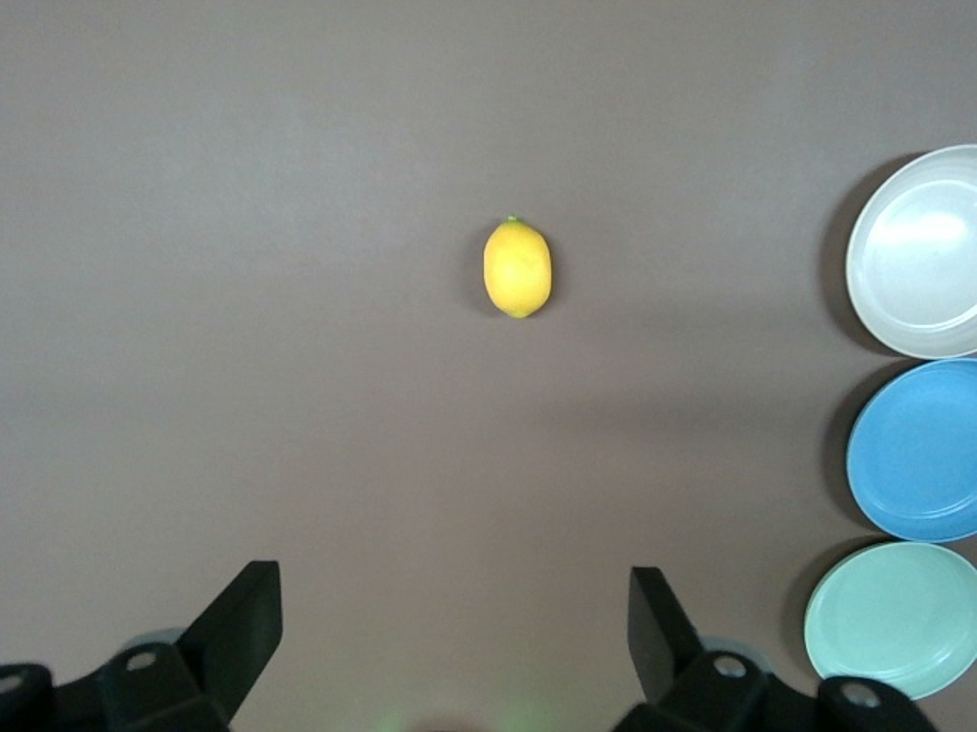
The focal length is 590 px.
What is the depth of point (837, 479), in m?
0.63
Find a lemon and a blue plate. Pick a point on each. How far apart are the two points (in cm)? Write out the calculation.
Lemon: pixel (516, 252), depth ≈ 52.6 cm
Blue plate: pixel (913, 435), depth ≈ 61.0 cm
Gap across the image ≈ 45.1 cm
Depth gap = 61.0 - 52.6 = 8.4 cm
Total distance = √(gap across the image² + depth gap²) = √(45.1² + 8.4²) = 45.9 cm
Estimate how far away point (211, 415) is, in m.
0.62
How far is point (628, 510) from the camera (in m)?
0.64
